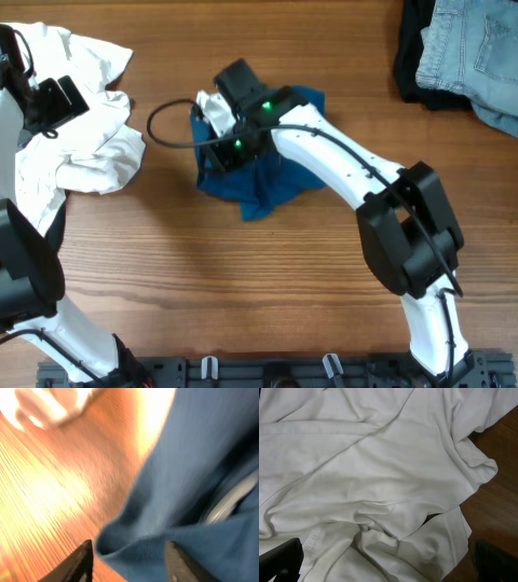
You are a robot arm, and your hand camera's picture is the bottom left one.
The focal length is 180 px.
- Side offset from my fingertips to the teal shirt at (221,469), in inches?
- Right by 2.6 inches
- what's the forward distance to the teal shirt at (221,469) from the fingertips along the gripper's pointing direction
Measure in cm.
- 5.5 centimeters
